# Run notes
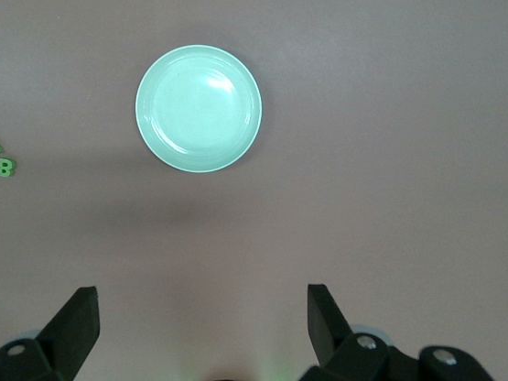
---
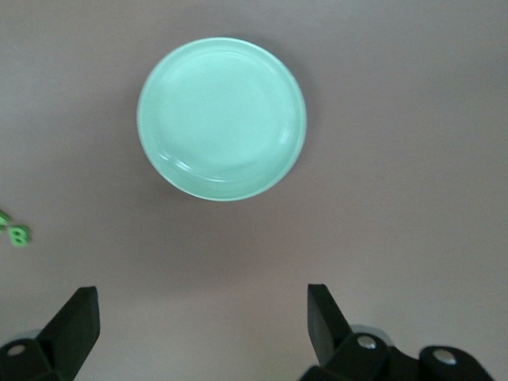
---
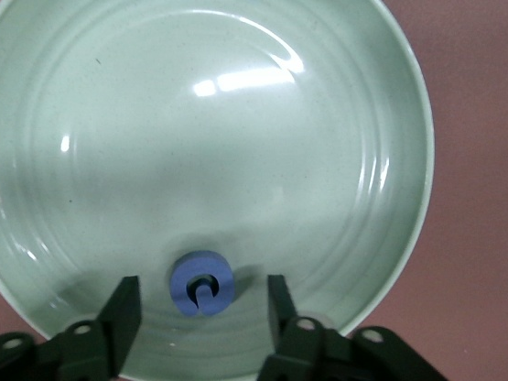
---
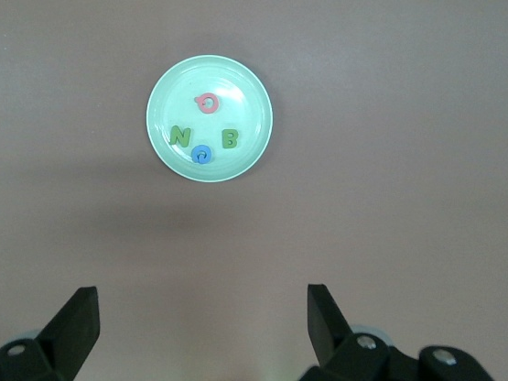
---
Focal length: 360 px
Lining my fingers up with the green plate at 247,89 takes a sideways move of 0.048 m right.
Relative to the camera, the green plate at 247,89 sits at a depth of 0.563 m.
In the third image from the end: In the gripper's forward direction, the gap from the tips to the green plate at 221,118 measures 0.288 m.
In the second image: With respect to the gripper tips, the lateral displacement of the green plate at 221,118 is 0.008 m right.
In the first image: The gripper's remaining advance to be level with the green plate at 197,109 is 0.427 m.
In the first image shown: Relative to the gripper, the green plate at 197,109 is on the left.
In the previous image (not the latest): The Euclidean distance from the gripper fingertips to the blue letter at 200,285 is 0.004 m.
